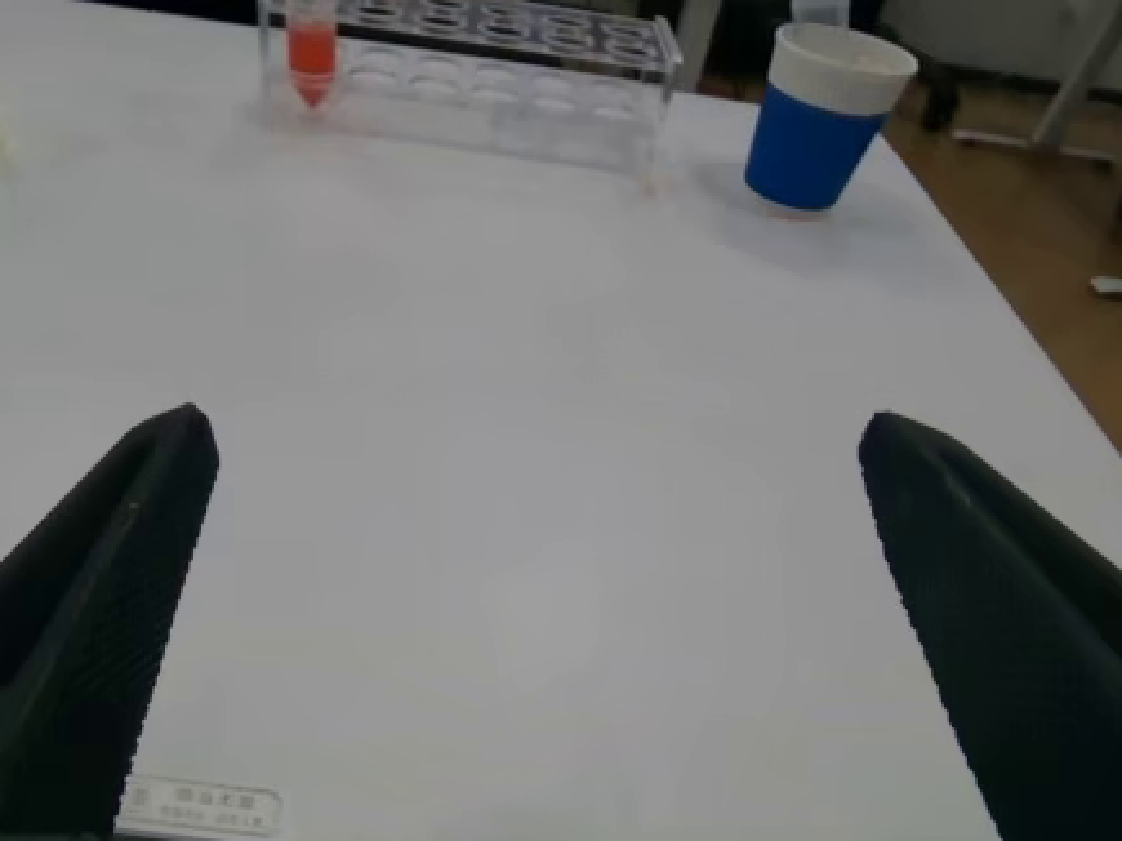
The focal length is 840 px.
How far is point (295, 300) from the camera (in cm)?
37.8
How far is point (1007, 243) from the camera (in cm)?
219.2
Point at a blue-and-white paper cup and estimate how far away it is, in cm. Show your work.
Location: (839, 73)
Edges: (765, 106), (876, 131)
Size in pixels = √((876 − 765)² + (131 − 106)²) = 114 px
Physical size ≈ 6.1 cm
Distance = focal length × physical size ÷ size in pixels = 840 × 6.1 ÷ 114 = 44.9 cm
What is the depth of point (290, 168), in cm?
46.8
